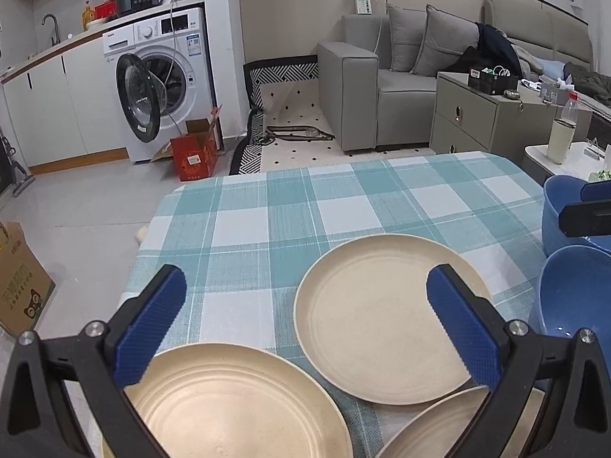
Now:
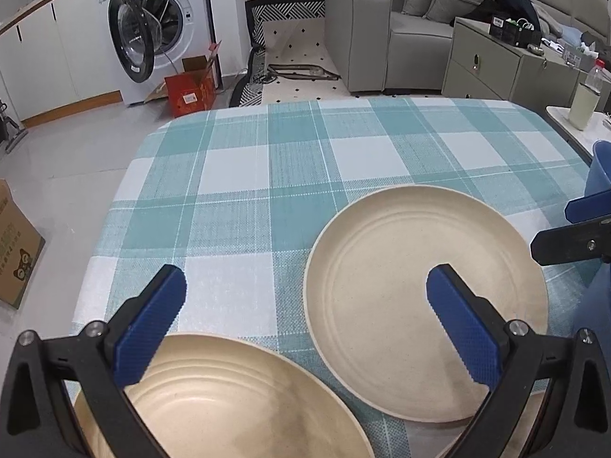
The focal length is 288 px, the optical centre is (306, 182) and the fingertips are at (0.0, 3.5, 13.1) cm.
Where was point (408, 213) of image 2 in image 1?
[378, 256]
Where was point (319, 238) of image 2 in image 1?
[305, 276]
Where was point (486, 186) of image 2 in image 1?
[448, 230]
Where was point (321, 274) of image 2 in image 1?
[308, 302]
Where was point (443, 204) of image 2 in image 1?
[408, 248]
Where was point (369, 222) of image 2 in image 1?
[346, 263]
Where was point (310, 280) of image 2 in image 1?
[299, 306]
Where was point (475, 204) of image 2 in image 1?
[435, 246]
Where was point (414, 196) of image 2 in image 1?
[384, 242]
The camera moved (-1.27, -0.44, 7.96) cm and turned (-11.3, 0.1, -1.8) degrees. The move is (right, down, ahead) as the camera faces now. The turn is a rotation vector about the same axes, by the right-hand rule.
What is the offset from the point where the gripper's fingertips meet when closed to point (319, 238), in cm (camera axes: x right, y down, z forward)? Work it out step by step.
In image 1: (305, 276)
Lens distortion: too large to triangulate
Depth ≈ 21.1 cm
Right of the camera = (x − centre x) × depth ÷ focal length = (319 − 306) × 21.1 ÷ 288 = 1.0 cm
Down from the camera = (y − centre y) × depth ÷ focal length = (238 − 182) × 21.1 ÷ 288 = 4.1 cm
Offset = (right, down, depth) − fingertips = (1.0, 4.1, 21.1) − (0.0, 3.5, 13.1) = (1.0, 0.6, 8.0) cm
Would closing now pinch that exact spot? no
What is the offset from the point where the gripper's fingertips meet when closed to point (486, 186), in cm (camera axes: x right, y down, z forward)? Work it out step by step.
In image 1: (448, 230)
Lens distortion: too large to triangulate
Depth ≈ 28.5 cm
Right of the camera ≈ 20.6 cm
Down from the camera ≈ 0.5 cm
Offset = (right, down, depth) − fingertips = (20.6, 0.5, 28.5) − (0.0, 3.5, 13.1) = (20.6, -3.0, 15.4) cm
Would closing now pinch that exact spot? no
